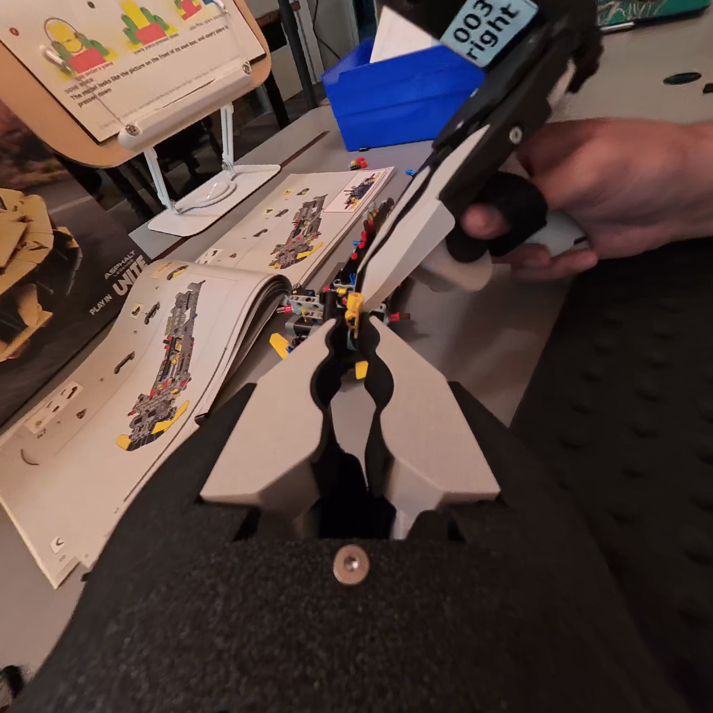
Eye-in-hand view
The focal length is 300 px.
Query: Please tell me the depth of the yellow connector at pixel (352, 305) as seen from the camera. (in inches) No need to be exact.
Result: 5 inches.
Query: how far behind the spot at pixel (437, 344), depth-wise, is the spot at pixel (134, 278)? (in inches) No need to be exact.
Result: 6 inches.
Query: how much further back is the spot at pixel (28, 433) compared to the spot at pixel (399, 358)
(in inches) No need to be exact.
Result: 7 inches.
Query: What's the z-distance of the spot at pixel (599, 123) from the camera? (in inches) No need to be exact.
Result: 6 inches.
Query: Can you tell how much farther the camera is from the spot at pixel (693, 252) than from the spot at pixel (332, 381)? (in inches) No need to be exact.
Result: 3 inches.
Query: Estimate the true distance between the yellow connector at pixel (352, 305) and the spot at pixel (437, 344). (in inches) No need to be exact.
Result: 4 inches.
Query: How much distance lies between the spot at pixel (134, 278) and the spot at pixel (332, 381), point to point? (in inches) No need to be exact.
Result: 16 inches.
